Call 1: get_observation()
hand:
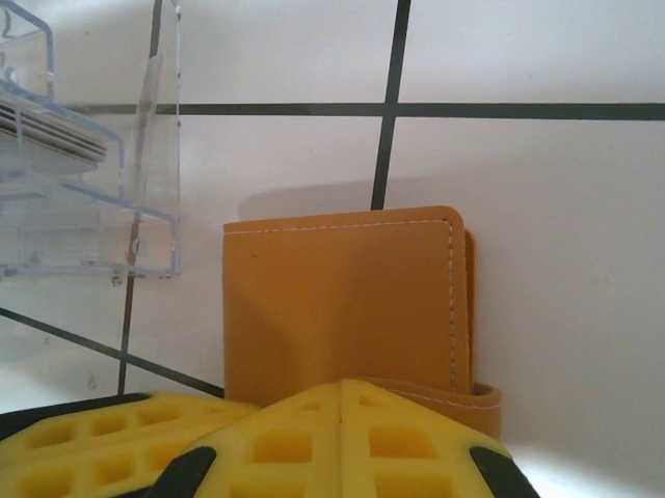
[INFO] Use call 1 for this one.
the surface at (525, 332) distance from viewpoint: 4.1 in.
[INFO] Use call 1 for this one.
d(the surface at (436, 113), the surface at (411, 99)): 0.3 in.
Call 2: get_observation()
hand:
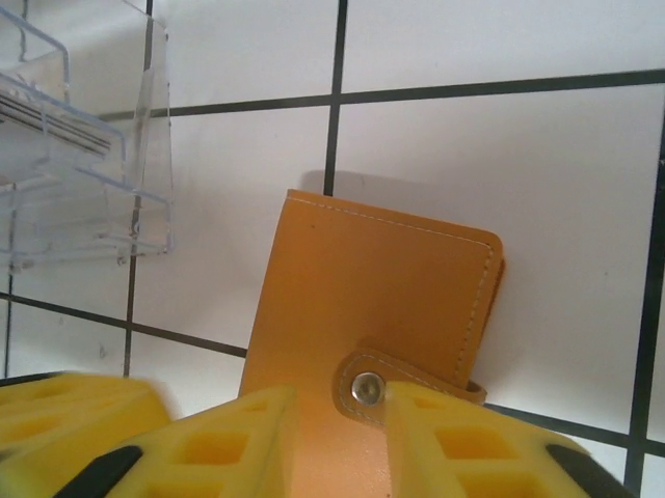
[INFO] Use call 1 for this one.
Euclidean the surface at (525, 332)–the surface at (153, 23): 6.7 in.
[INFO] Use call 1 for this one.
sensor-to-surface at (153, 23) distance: 6.2 in.
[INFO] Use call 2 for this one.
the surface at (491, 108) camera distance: 5.0 in.
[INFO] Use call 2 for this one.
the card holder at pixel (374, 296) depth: 4.8 in.
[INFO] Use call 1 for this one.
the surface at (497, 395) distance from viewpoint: 3.7 in.
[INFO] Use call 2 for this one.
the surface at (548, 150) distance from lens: 4.7 in.
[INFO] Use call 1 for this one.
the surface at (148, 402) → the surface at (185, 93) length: 4.2 in.
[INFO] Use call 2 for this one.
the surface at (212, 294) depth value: 6.8 in.
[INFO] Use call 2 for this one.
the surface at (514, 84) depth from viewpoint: 4.9 in.
